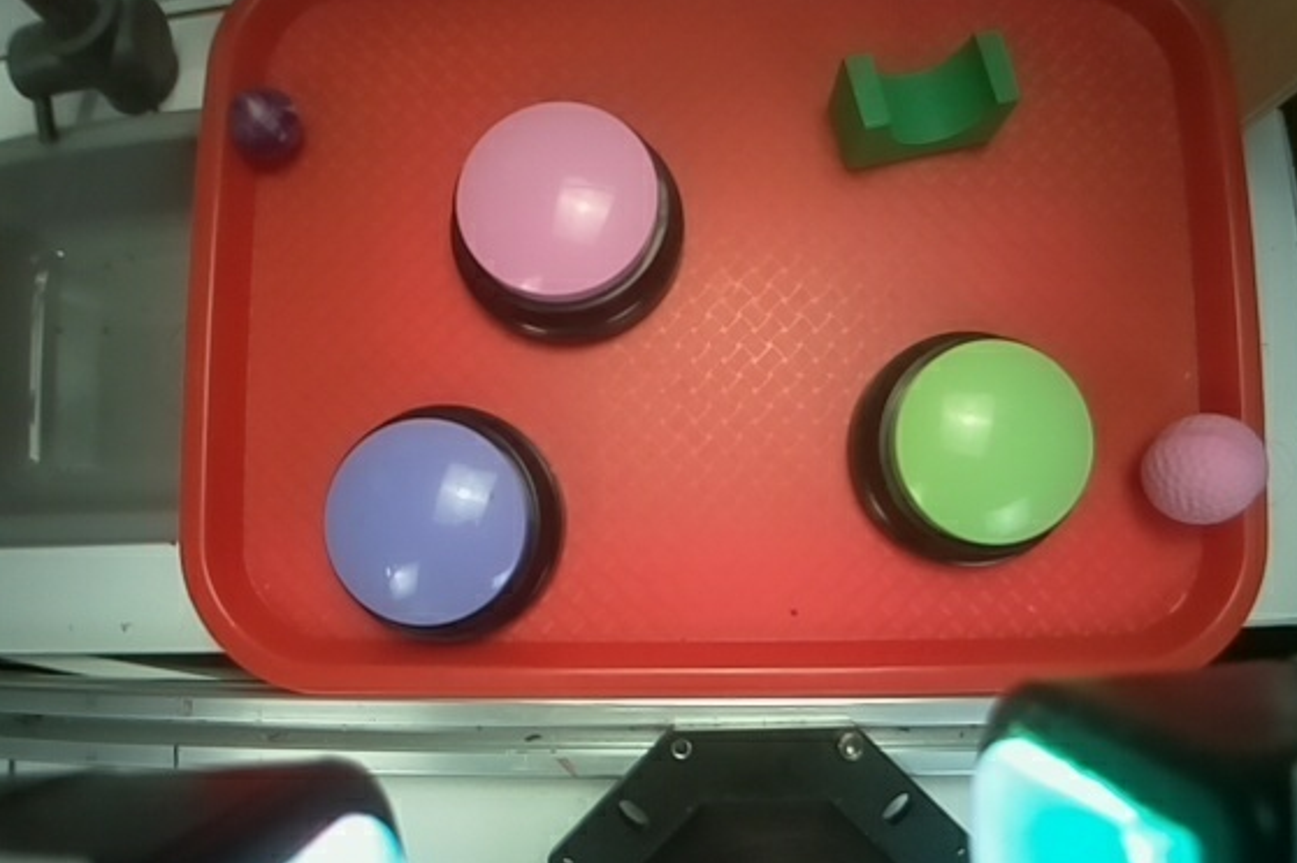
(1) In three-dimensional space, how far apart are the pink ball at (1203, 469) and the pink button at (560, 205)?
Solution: 24.6 centimetres
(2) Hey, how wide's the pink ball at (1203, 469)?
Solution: 4.2 centimetres
